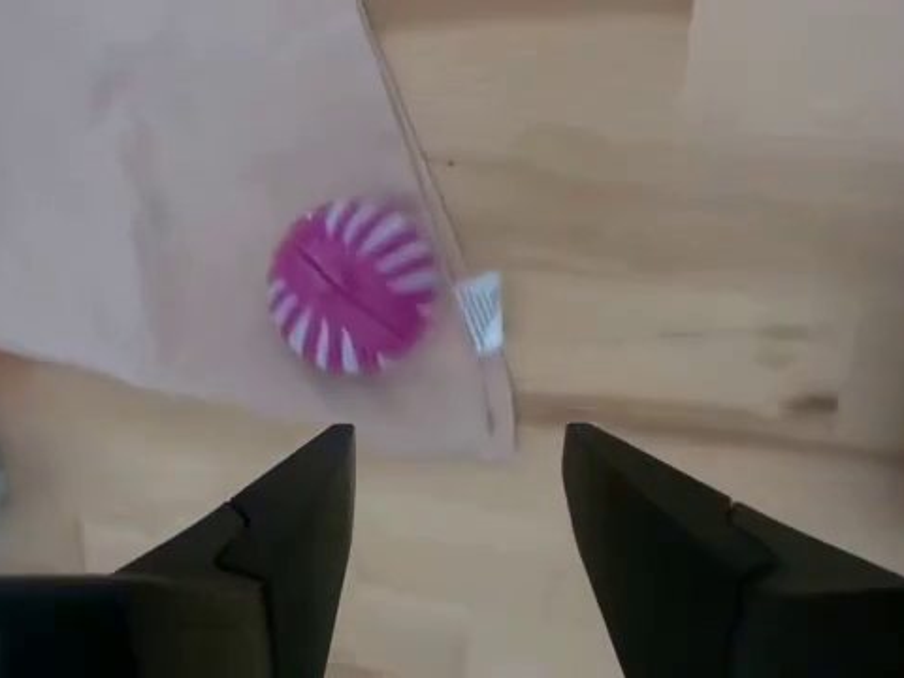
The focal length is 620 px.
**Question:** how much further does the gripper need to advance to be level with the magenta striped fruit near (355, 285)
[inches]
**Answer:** The magenta striped fruit near (355, 285): 3.4 inches.

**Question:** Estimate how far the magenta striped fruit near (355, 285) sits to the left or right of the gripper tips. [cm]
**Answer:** 2.8 centimetres to the left or so.

